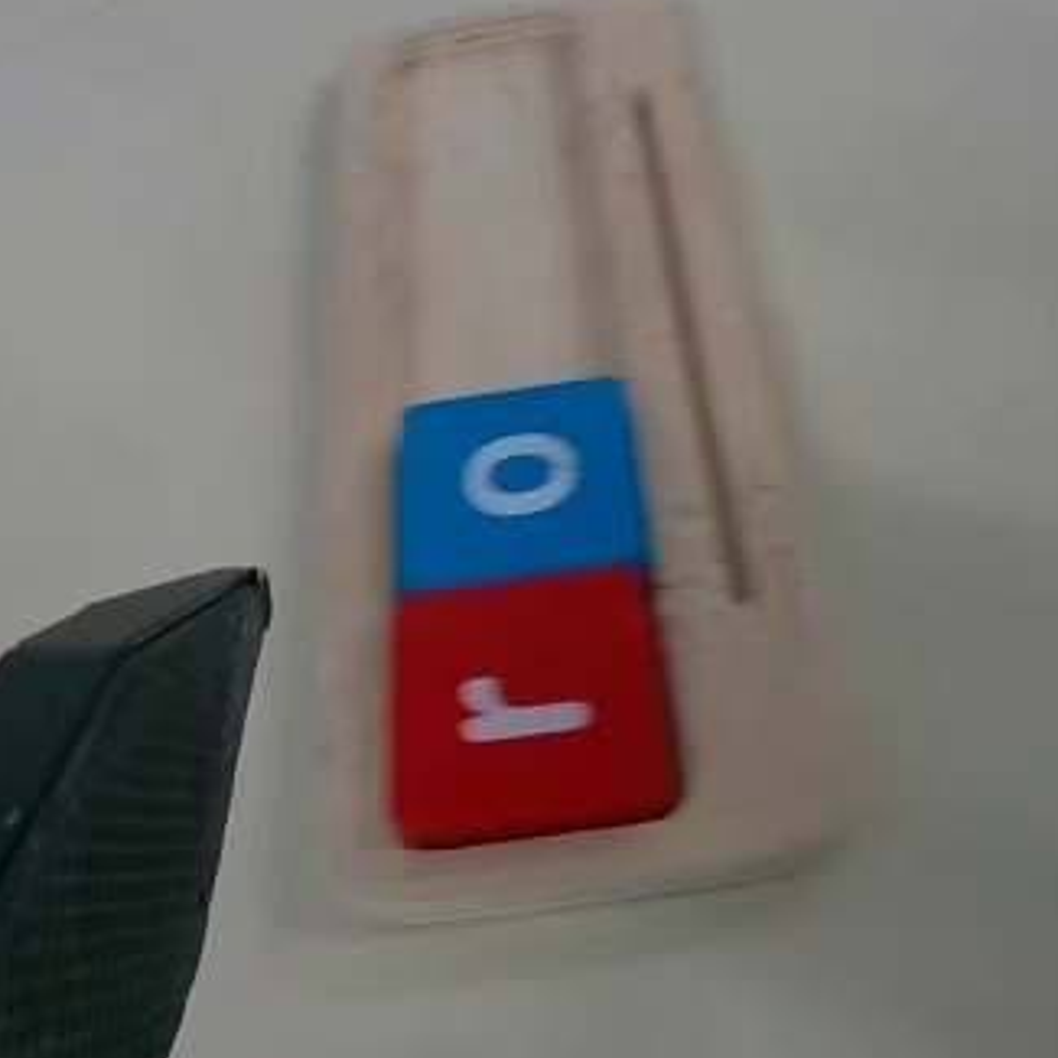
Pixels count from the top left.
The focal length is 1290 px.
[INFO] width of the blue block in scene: 1.2 in
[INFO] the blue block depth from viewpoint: 6.1 in
